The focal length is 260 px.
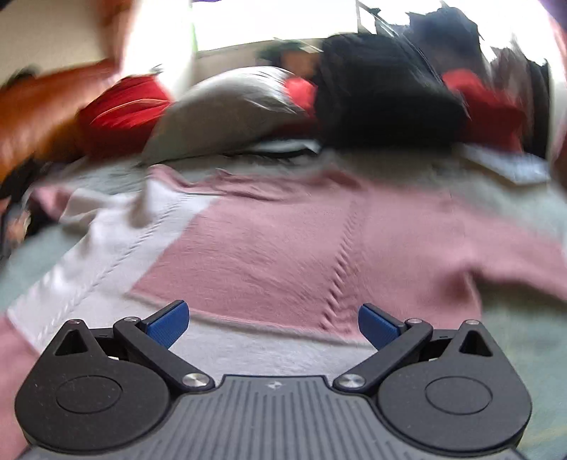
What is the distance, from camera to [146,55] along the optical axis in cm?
147.7

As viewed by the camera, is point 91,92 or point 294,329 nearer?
point 294,329

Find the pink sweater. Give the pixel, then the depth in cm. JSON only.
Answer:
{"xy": [284, 241], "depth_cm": 24.5}

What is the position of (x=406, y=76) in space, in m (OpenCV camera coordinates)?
(0.266, -0.336, 0.404)

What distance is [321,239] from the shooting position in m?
0.241

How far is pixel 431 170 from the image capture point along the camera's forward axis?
399 mm

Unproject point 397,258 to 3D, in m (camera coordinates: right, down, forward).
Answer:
(0.103, 0.013, 0.204)

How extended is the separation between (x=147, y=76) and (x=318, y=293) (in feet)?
4.568

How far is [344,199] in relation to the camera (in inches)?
12.16

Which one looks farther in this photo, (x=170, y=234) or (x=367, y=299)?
(x=170, y=234)

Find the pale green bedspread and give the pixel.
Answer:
[532, 336]

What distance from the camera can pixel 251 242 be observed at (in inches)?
9.80

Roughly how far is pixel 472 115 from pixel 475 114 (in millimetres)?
14

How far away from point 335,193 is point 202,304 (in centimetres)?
21.9

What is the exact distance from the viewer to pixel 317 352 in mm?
146

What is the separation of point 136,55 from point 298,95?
158.0 cm

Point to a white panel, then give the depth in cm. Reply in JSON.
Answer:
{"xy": [106, 255], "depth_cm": 26.0}

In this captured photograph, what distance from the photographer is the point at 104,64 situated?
1097mm

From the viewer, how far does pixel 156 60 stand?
63.37 inches

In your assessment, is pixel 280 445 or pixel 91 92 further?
pixel 91 92
